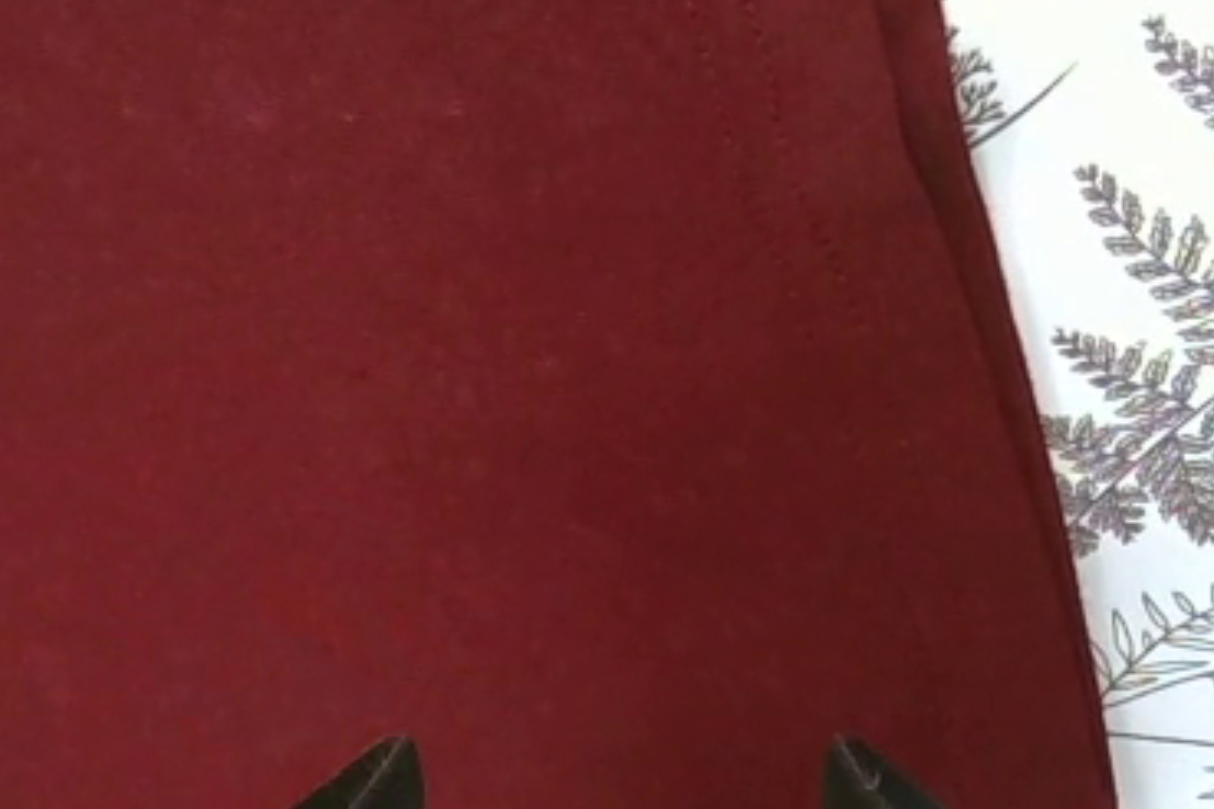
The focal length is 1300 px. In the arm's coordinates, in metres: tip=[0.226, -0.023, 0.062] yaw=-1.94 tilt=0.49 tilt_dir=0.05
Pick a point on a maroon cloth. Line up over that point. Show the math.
Maroon cloth: at (238, 287)
Spot straight below the gripper: (697, 585)
Gap right in the picture ≈ -0.069 m
Gap up in the picture ≈ 0.042 m
Picture right, in the arm's axes = (cos(yaw), sin(yaw)) = (cos(-1.94), sin(-1.94)) = (-0.361, -0.933)
Picture up, in the arm's axes = (-sin(yaw), cos(yaw)) = (0.933, -0.361)
Move = gap right × picture right + gap up × picture up = -0.069 × (-0.361, -0.933) + 0.042 × (0.933, -0.361) = (0.064, 0.049) m
Goal = tip + move = (0.226, -0.023) + (0.064, 0.049) = (0.290, 0.026) m
Length of the move = √(0.064² + 0.049²) = 0.081 m
Lined up already (within 0.02 m)? 0.081 ≥ 0.02, so no
